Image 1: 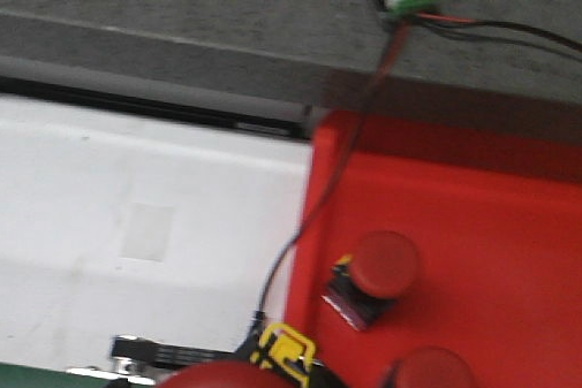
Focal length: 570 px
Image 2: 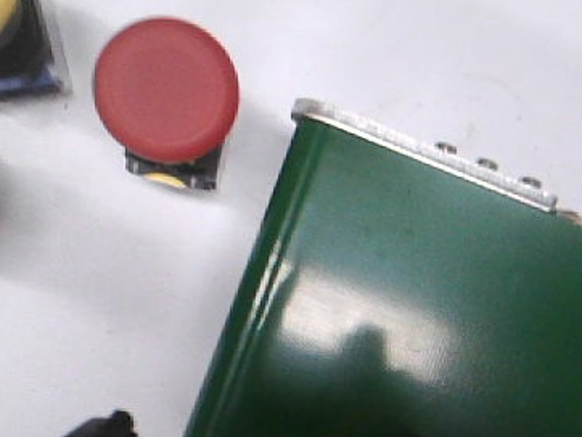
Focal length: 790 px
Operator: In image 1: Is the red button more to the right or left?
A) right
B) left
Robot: A
